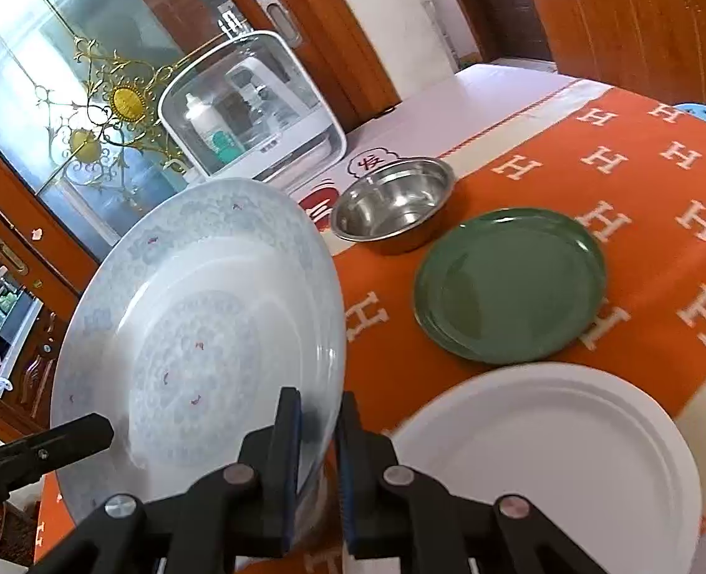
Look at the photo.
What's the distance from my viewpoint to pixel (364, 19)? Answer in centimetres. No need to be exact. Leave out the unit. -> 66
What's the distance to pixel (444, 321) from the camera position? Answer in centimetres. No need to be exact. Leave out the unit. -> 32
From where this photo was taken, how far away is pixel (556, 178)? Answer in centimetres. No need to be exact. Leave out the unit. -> 38
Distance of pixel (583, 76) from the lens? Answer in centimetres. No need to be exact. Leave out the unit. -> 165
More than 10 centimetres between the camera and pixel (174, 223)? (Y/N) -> Y
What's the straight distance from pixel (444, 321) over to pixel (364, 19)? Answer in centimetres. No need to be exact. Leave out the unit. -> 68
